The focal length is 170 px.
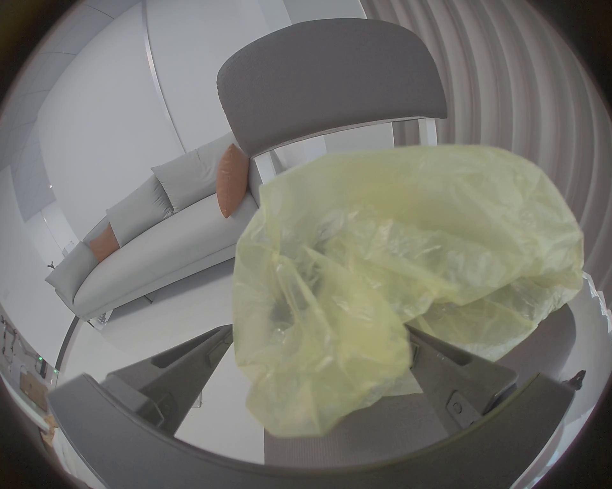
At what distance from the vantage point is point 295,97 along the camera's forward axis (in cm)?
19.9

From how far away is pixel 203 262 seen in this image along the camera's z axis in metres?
0.865

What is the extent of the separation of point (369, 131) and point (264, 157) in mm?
1692

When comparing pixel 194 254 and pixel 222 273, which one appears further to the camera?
pixel 222 273

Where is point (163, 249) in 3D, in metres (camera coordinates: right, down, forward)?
(-0.815, 0.024, 0.758)

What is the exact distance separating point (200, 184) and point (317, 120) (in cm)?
114.8

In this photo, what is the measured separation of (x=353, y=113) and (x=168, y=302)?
1425 millimetres

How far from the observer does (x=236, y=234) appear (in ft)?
2.698

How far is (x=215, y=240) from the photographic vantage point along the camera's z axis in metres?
0.801

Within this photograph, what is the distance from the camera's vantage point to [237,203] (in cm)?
70.7

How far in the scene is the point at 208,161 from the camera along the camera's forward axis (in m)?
0.984

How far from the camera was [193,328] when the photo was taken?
729 millimetres

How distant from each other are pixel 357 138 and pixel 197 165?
4.760 feet

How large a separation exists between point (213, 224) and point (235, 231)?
0.118 meters

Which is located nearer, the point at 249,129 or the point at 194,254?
the point at 249,129

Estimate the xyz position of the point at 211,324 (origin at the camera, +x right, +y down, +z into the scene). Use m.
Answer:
(-0.483, 0.410, 0.726)

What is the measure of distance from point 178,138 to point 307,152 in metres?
1.238

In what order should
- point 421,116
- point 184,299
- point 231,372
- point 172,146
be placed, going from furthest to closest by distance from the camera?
point 172,146, point 184,299, point 231,372, point 421,116

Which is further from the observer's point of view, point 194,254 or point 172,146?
point 172,146

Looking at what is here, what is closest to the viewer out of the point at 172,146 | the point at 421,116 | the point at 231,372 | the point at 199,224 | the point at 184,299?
the point at 421,116

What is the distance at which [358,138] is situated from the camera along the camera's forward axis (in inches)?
56.54

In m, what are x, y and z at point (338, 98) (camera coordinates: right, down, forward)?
(0.050, -0.227, 0.200)

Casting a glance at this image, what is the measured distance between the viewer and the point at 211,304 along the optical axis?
2.757ft
